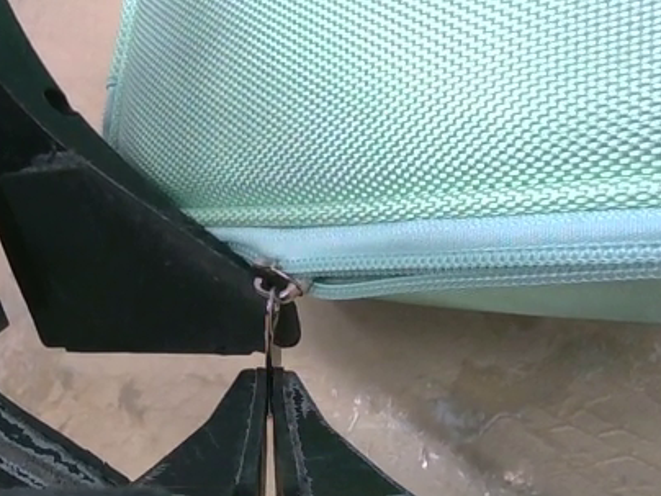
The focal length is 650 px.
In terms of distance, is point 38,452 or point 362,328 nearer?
point 38,452

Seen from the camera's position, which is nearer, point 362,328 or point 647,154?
point 647,154

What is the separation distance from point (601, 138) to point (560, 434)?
0.108 metres

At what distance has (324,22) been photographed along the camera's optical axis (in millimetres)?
130

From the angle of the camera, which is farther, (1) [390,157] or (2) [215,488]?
(1) [390,157]

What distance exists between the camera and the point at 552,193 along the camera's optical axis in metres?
0.104

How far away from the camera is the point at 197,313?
0.493 feet

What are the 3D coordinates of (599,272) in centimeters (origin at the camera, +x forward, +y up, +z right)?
(10.1, -0.4, 4.1)

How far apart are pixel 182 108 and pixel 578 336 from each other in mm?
123

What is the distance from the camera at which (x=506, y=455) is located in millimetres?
189

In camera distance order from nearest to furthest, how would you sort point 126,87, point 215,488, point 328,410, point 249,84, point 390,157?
point 215,488, point 390,157, point 249,84, point 126,87, point 328,410

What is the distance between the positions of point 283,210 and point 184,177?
30 mm

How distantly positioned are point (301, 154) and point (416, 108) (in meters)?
0.026

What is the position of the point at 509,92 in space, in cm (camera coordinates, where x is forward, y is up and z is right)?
(10.9, 2.5, 2.9)

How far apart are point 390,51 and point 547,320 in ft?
0.336

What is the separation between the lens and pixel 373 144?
0.401 feet

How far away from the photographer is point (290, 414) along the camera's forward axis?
0.109 meters

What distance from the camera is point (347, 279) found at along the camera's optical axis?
0.135 m

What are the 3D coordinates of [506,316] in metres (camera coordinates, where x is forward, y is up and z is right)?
(0.197, -0.021, 0.052)

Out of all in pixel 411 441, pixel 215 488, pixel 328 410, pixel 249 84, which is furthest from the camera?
pixel 328 410

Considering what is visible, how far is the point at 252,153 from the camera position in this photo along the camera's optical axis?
139 millimetres

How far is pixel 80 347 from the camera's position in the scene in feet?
0.541

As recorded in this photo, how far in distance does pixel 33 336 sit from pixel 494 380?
10.47 inches
